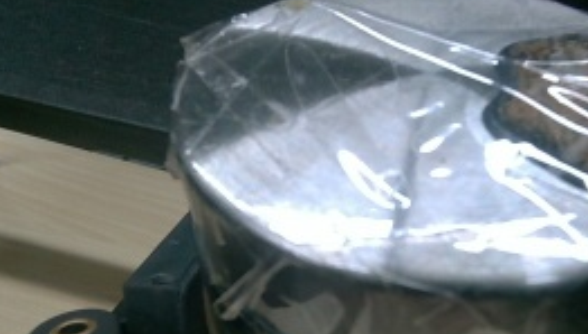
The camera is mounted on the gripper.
(1) Can you estimate how far the surface at (x=106, y=285) is from the jar at (x=434, y=220)? (in cm) Number only.
Solution: 35.7
(2) Less than 20cm between the lens and the surface at (x=344, y=66)? Return a boolean.
Solution: true
(3) The surface at (x=106, y=285) nearer to the lens than the surface at (x=485, y=104)? Return a boolean.
Solution: false
(4) What distance separates the surface at (x=52, y=234) from the surface at (x=508, y=238)? (in cm) Number only.
Solution: 42.1
(5) Range to the jar at (x=434, y=220)? (in cm) Number only.
Solution: 5.1
(6) Is the surface at (x=508, y=238) in front of the surface at (x=52, y=234), as seen from the camera? Return a boolean.
Solution: true
(7) please estimate depth for the surface at (x=245, y=146)
(in cm) Number only.
Solution: 6.2
